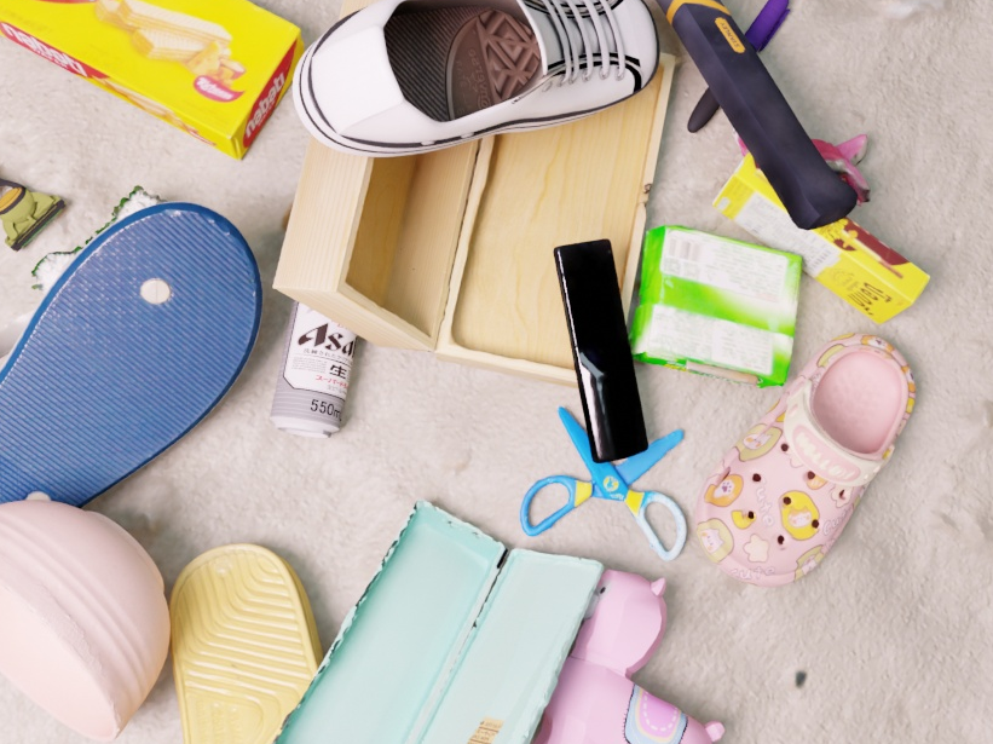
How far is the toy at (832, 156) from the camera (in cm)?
78.8
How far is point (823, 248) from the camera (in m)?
0.753
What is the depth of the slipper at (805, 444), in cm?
72.4
